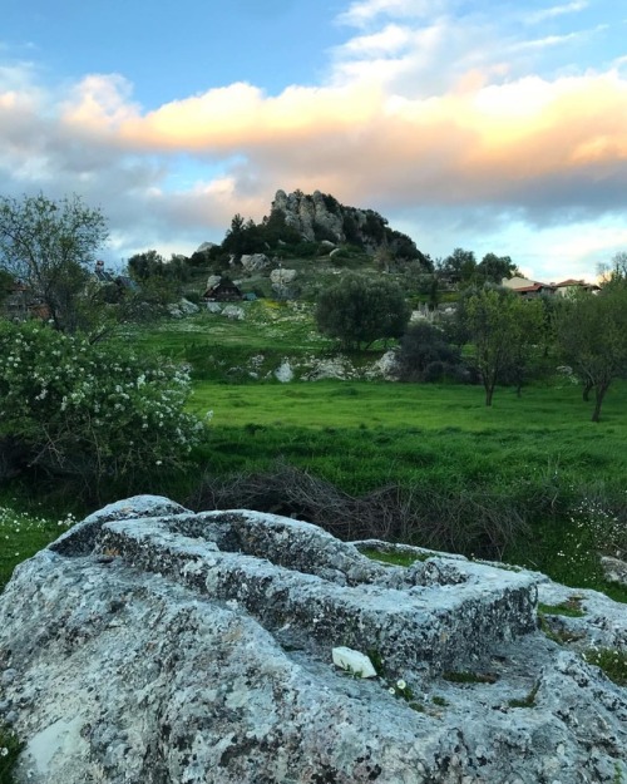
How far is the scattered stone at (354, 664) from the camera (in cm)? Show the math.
Endpoints: (331, 651), (376, 672)
Real span ≈ 36.9 cm
Span in the image = √((376 - 331)² + (672 - 651)²) = 50 px
Focal length ≈ 710 px
Depth = focal length · real span / span in the image = 710 · 36.9 / 50 = 524.0 cm
